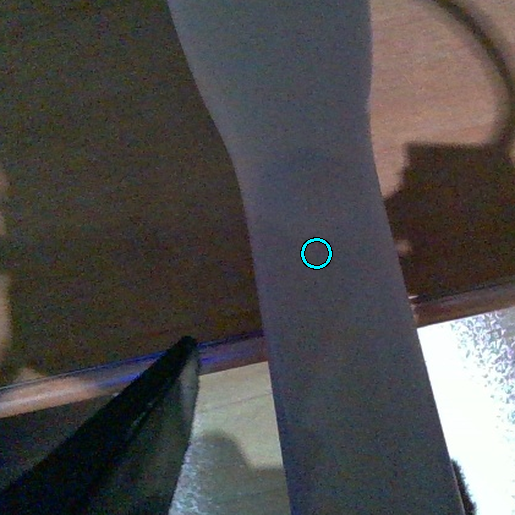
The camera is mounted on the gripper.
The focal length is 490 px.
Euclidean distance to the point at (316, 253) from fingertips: 0.023 m
